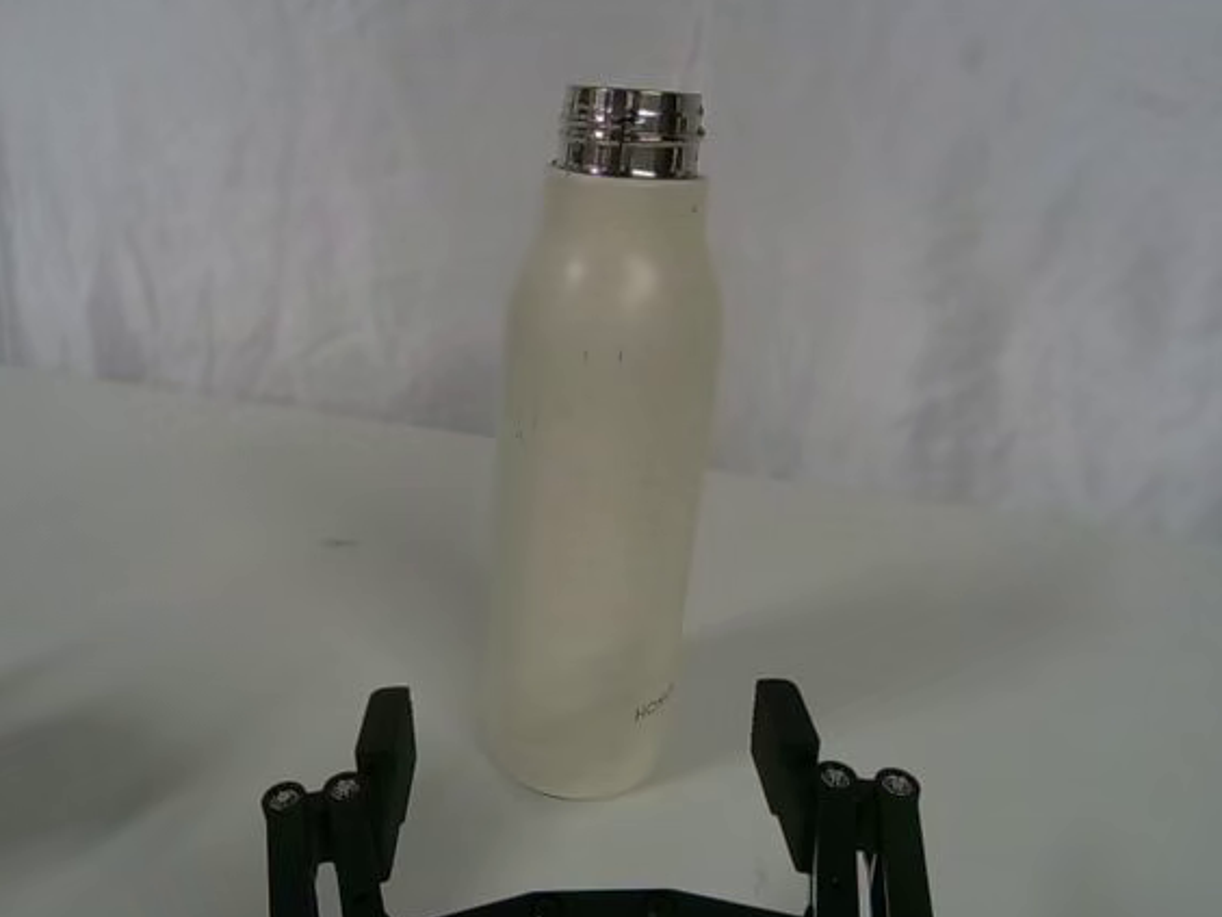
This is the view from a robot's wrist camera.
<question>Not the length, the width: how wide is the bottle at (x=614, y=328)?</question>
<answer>~0.066 m</answer>
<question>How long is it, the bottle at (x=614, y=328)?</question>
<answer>~0.230 m</answer>
